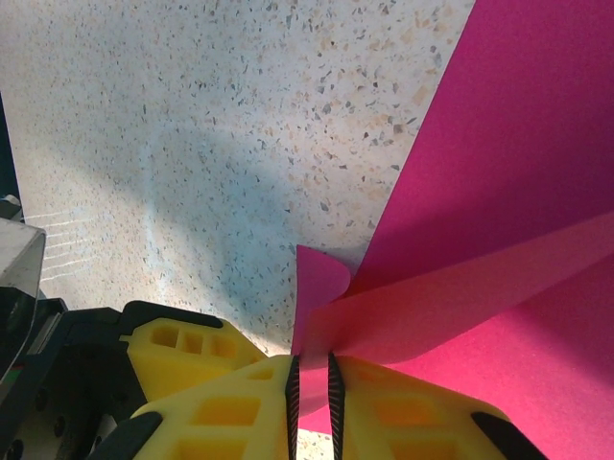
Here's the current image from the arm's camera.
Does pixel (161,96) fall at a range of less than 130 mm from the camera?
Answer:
No
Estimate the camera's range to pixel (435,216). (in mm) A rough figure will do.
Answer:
113
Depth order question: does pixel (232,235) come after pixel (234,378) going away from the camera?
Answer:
Yes
